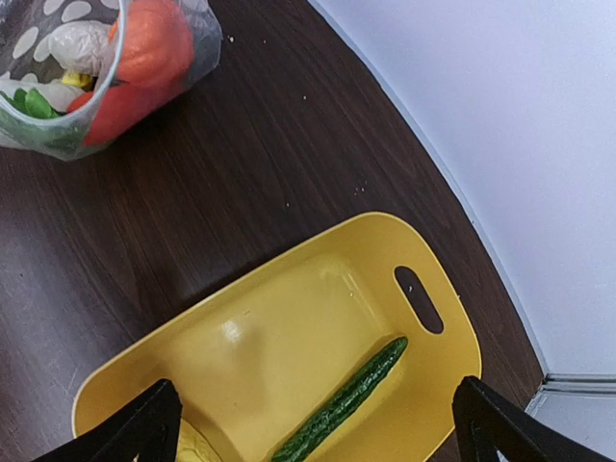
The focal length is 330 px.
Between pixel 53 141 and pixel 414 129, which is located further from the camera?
pixel 414 129

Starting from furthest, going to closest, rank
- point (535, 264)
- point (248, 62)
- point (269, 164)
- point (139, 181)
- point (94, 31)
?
1. point (535, 264)
2. point (248, 62)
3. point (269, 164)
4. point (139, 181)
5. point (94, 31)

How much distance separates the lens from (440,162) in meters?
0.48

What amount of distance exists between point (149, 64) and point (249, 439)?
350mm

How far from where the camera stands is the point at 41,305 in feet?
0.79

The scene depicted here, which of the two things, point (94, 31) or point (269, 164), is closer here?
point (94, 31)

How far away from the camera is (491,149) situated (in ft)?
1.34

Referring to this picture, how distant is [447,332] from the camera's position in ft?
0.94

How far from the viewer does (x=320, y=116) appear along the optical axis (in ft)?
1.34

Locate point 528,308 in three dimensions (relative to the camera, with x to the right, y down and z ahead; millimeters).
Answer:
(372, 137, 467)

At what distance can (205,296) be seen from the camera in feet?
1.01

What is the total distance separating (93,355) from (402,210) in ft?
1.30

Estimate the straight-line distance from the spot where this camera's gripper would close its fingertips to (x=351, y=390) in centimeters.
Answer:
24.2

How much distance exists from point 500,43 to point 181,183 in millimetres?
416

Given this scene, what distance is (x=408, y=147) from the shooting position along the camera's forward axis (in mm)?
450

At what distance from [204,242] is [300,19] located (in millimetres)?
382

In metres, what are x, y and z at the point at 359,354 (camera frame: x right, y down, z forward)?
(0.052, 0.139, 0.342)

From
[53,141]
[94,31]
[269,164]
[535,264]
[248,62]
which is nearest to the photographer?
[53,141]

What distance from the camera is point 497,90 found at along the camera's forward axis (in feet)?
1.17

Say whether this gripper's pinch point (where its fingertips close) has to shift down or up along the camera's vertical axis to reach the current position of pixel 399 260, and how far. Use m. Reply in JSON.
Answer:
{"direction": "up", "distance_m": 0.026}

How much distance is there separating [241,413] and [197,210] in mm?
212

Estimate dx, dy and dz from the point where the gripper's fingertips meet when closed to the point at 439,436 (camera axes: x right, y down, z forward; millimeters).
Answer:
(111, 130, 143)

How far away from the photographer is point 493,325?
42.8cm

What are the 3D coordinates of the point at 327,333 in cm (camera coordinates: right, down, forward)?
(1.6, 11.2, 33.7)

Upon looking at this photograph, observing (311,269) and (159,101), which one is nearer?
(159,101)

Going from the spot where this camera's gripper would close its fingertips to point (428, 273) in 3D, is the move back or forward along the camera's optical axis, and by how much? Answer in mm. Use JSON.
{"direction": "forward", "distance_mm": 185}

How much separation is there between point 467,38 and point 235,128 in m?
0.32
